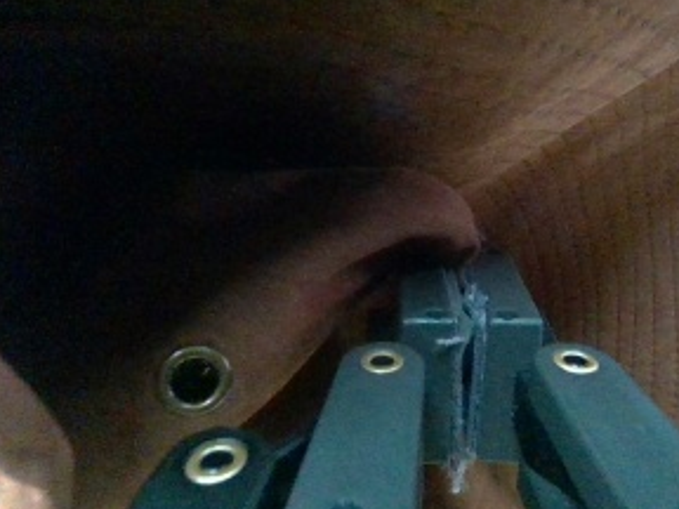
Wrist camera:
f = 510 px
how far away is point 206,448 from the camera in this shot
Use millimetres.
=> 63 millimetres
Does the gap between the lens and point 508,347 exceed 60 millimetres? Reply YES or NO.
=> YES
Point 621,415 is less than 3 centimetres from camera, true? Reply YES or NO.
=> NO
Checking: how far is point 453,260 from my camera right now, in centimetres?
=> 11.8 centimetres
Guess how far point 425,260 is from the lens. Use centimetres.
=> 11.4 centimetres
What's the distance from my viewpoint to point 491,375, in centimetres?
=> 8.4 centimetres
